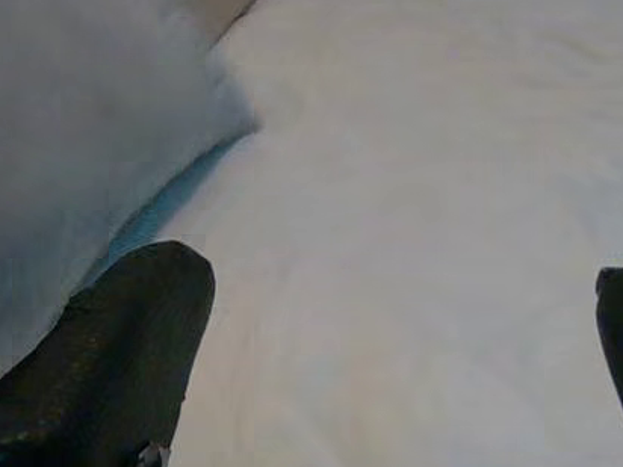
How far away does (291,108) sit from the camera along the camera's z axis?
643 mm

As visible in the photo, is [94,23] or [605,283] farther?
[94,23]

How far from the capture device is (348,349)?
35.9 cm

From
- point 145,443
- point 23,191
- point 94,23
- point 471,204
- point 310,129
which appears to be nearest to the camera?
point 145,443

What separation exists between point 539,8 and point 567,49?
0.550 ft

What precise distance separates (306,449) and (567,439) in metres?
0.134

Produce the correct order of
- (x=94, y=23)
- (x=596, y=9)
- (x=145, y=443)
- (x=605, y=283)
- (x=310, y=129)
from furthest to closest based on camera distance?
(x=596, y=9), (x=310, y=129), (x=94, y=23), (x=605, y=283), (x=145, y=443)

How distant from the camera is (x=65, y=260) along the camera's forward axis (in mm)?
360

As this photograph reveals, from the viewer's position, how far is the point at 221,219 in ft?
1.541

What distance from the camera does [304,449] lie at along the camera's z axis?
30.9 cm

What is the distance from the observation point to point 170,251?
0.100m

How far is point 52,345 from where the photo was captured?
2.81 inches

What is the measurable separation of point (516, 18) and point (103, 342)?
956mm

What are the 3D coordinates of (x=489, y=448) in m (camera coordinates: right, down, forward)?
(0.090, 0.109, 0.307)

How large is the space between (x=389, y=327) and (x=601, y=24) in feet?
2.398

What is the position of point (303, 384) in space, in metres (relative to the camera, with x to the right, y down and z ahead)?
(-0.004, 0.082, 0.338)

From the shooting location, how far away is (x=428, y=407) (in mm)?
326

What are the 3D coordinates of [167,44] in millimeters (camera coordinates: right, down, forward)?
(-105, -139, 463)

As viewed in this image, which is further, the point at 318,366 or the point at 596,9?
the point at 596,9

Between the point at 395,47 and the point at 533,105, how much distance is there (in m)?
0.227

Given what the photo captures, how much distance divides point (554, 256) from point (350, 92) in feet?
1.082

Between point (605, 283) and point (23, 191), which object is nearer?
point (605, 283)

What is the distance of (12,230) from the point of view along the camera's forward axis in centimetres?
32.7
